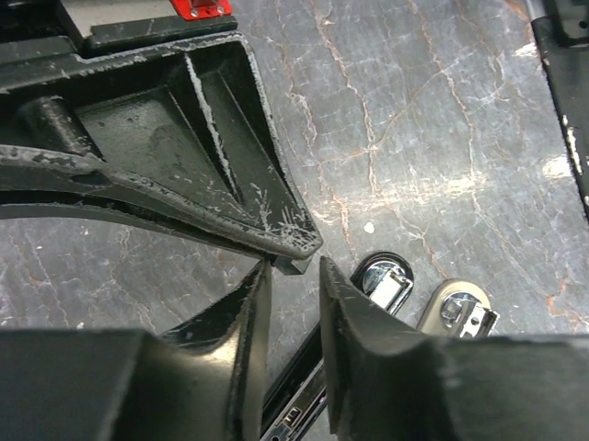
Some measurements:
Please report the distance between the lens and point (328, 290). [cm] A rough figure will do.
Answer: 11 centimeters.
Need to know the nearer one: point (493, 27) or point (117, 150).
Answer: Point (117, 150).
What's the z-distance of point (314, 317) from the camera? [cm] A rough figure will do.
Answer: 24 centimeters.
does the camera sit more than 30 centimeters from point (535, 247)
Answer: No.
